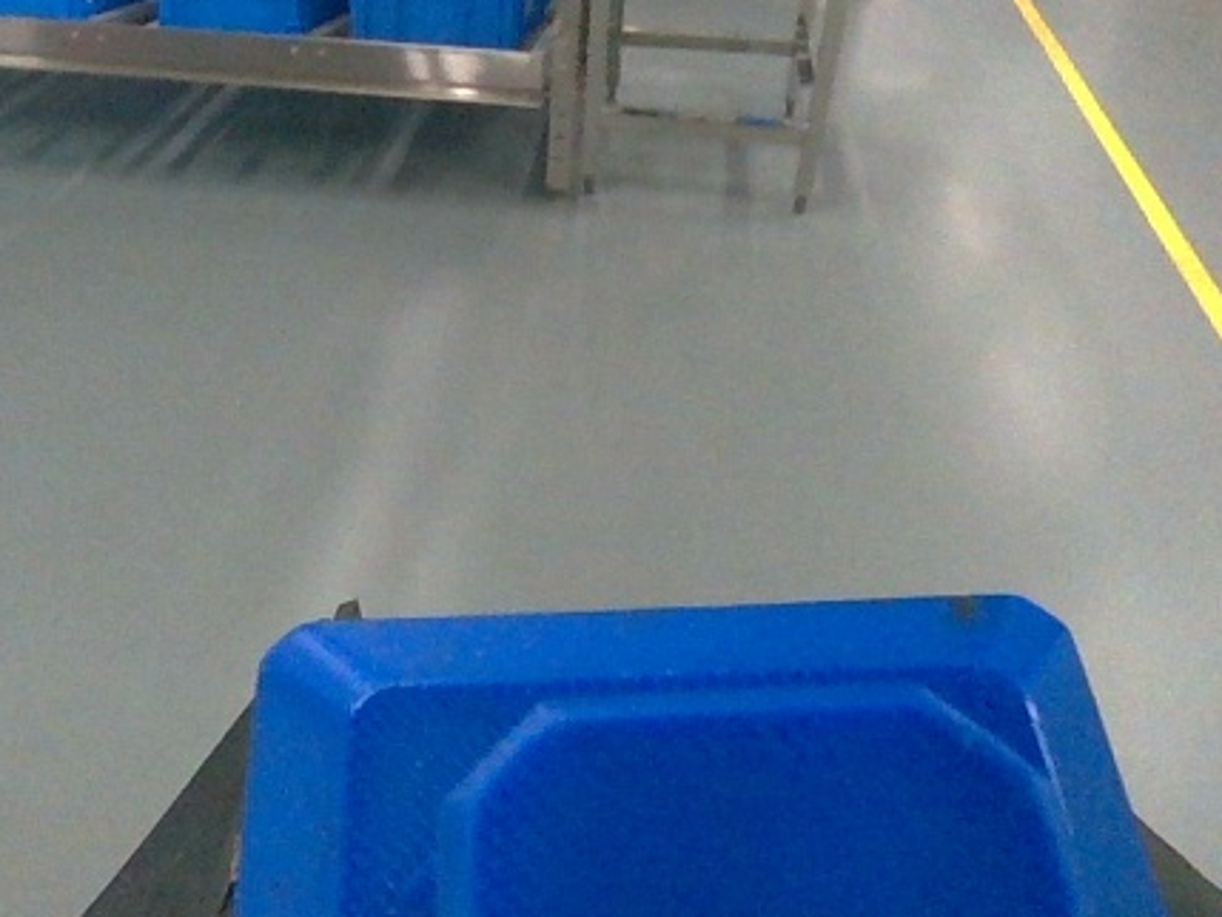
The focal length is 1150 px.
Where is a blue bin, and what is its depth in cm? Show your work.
Location: (784, 838)
Edges: (243, 835), (1137, 835)
Span in the image = 1137 - 243 = 894 px
Physical span ≈ 5.0 cm
Depth = focal length * physical span / span in the image = 1150 * 5.0 / 894 = 6.4 cm
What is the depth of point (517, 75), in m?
2.25
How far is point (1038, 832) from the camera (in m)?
0.06
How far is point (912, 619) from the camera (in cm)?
6.8
